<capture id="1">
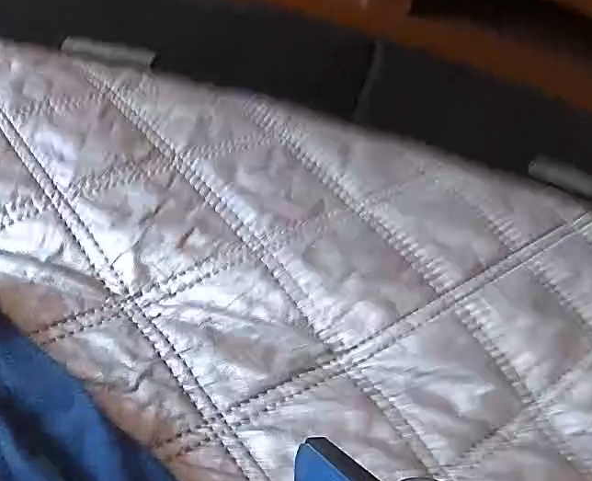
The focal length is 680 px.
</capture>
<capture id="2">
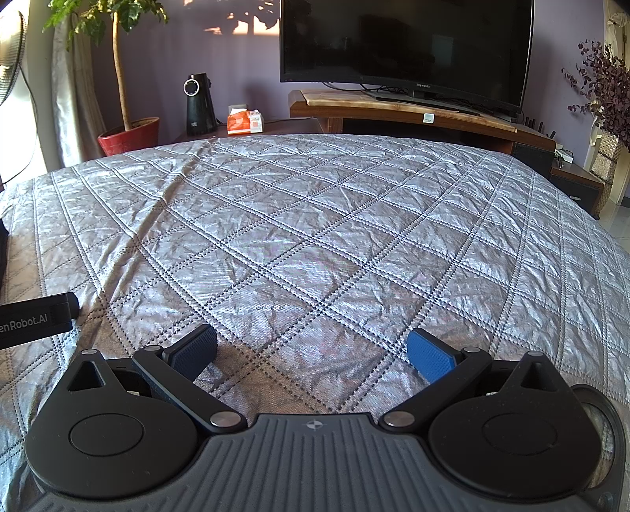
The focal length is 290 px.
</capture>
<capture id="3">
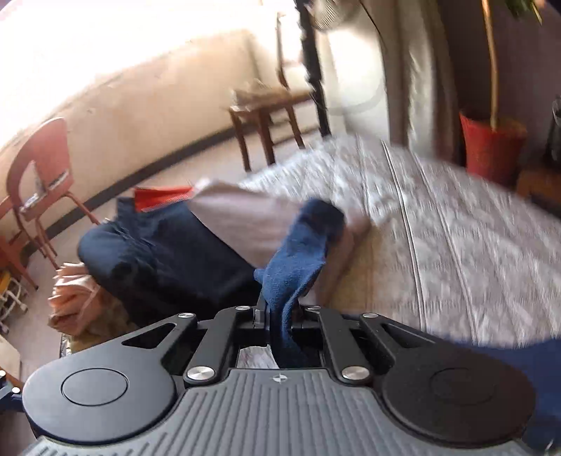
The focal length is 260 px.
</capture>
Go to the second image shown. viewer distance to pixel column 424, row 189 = 30 centimetres
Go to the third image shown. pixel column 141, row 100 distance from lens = 177 centimetres
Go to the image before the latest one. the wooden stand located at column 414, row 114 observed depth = 84 centimetres
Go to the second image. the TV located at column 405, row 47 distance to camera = 81 centimetres
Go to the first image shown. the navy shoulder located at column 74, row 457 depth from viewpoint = 17 centimetres
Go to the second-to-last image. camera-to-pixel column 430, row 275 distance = 19 centimetres
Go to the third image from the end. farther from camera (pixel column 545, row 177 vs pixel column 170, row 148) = Pixel column 545, row 177
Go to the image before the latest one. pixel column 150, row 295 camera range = 16 centimetres
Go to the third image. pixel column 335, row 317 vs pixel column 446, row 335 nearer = Pixel column 335, row 317
